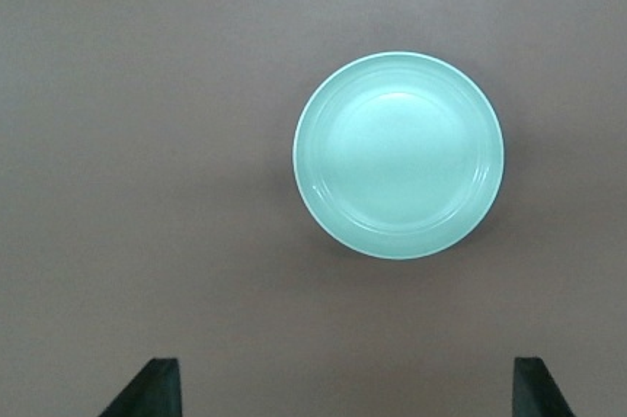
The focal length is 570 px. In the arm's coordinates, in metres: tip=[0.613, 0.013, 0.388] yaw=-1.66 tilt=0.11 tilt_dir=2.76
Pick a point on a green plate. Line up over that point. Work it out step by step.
Green plate: at (397, 150)
Spot straight below the gripper: (386, 145)
Gap right in the picture: about 0.011 m
Gap up in the picture: about -0.005 m
Picture right, in the arm's axes = (cos(yaw), sin(yaw)) = (cos(-1.66), sin(-1.66)) = (-0.089, -0.996)
Picture up, in the arm's axes = (-sin(yaw), cos(yaw)) = (0.996, -0.089)
Move = gap right * picture right + gap up * picture up = 0.011 * (-0.089, -0.996) + (-0.005) * (0.996, -0.089) = (-0.006, -0.011) m
Target = tip + move = (0.613, 0.013) + (-0.006, -0.011) = (0.607, 0.002) m
Length of the move = sqrt((-0.006)^2 + (-0.011)^2) = 0.013 m
Already lined up (within 0.02 m)? 0.013 < 0.02, so yes
